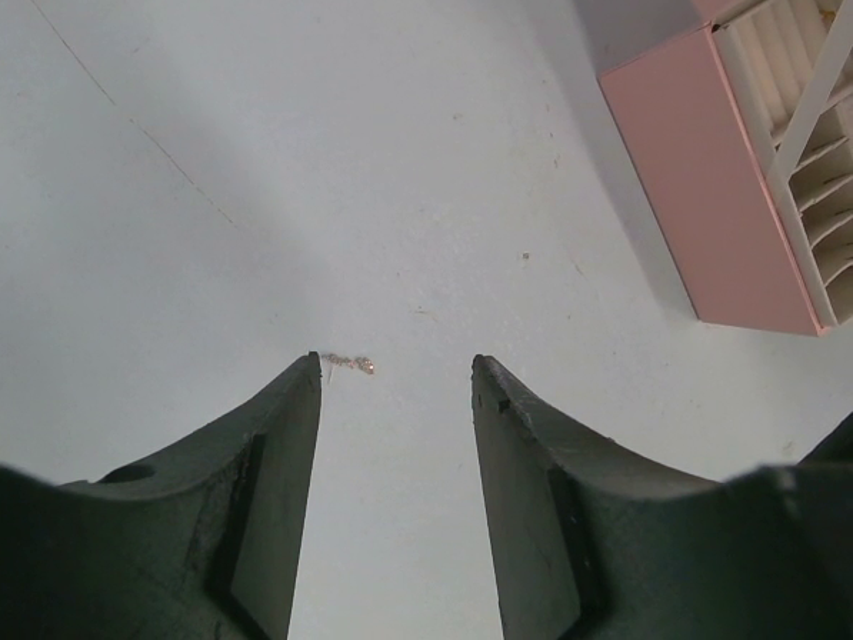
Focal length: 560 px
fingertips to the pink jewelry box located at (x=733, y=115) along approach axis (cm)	16
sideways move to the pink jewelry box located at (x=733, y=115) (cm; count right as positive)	16
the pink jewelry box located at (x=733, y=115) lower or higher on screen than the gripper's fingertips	higher
